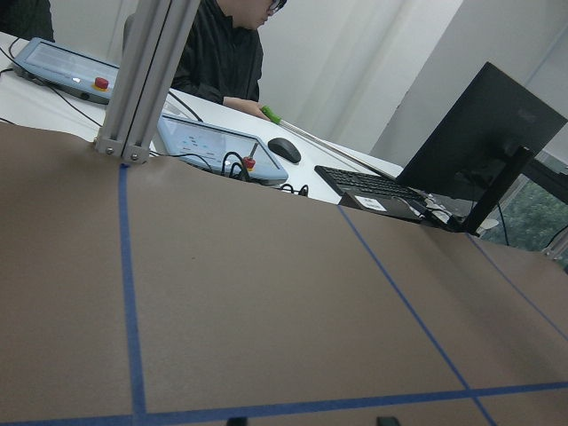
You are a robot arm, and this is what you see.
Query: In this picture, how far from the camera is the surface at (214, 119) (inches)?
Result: 46.9in
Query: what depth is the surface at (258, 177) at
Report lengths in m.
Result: 0.923m
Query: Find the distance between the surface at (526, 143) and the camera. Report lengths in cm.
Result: 111.8cm
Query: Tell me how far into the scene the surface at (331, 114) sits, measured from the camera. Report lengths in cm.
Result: 268.9cm
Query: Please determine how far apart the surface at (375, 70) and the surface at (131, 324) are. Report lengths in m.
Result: 2.371m
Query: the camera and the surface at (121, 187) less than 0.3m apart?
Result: no
